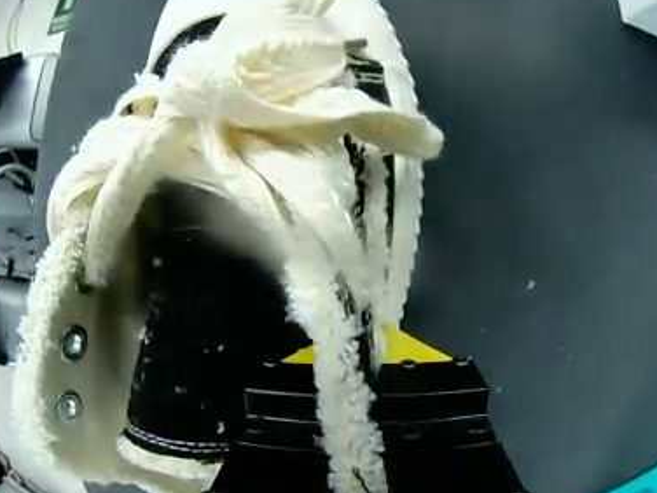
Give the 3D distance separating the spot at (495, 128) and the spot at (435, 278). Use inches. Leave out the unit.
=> 3.3
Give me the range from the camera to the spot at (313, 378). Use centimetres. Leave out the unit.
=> 8.1
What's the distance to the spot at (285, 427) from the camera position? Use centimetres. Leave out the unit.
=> 7.5
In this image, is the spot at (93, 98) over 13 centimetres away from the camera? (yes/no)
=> yes
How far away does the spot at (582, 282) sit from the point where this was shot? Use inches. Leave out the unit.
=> 6.9
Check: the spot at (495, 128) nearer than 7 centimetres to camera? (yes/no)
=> no
